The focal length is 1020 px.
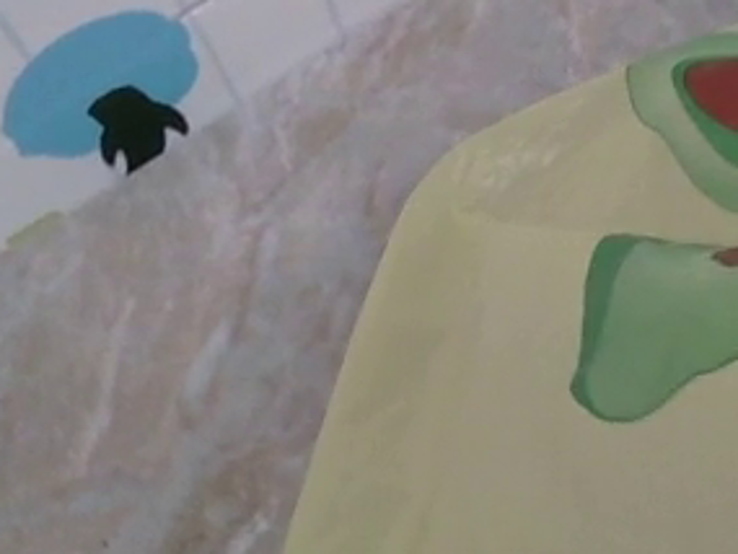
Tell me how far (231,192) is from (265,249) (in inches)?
1.61

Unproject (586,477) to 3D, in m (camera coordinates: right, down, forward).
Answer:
(0.067, 0.061, 0.305)

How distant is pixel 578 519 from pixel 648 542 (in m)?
0.02

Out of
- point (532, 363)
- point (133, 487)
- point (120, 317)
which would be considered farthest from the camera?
point (120, 317)

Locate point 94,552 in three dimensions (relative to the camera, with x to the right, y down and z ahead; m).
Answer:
(-0.091, 0.093, 0.361)

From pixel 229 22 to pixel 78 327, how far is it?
0.15 m

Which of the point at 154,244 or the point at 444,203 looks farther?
the point at 154,244

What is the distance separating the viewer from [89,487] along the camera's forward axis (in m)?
0.38

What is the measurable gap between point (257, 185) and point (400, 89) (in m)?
0.07

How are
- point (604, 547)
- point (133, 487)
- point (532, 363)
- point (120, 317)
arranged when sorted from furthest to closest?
point (120, 317)
point (133, 487)
point (532, 363)
point (604, 547)

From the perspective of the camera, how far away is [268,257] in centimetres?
41.2

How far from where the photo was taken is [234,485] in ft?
1.16

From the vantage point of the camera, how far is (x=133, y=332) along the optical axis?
0.42 metres

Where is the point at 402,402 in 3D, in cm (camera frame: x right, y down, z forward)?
(1.2, 4.3, 34.9)

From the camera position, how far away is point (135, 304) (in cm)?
42.5

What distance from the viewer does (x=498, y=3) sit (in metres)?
0.45

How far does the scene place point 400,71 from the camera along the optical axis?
0.45 meters

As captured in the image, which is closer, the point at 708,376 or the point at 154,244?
the point at 708,376

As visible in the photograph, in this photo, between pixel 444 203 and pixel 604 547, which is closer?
pixel 604 547

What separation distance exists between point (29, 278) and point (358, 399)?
18.1 centimetres

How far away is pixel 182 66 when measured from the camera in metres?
0.48

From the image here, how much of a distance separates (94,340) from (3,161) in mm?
108

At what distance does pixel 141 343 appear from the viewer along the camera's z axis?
16.21 inches
